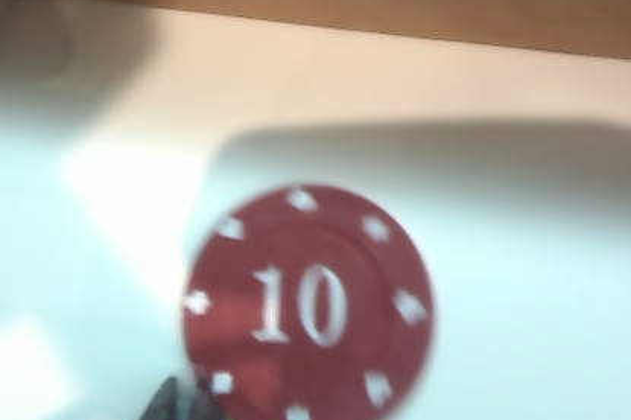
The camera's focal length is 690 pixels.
The separation between the fingertips and the chip at pixel (x=309, y=295) measures 0.9 inches.
